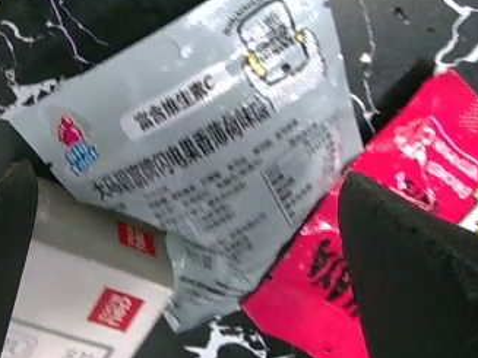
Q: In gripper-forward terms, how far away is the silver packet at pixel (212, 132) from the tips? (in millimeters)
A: About 12 mm along the axis.
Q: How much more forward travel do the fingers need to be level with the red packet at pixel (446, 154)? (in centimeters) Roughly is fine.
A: 3 cm.
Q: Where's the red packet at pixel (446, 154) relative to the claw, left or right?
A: Right.
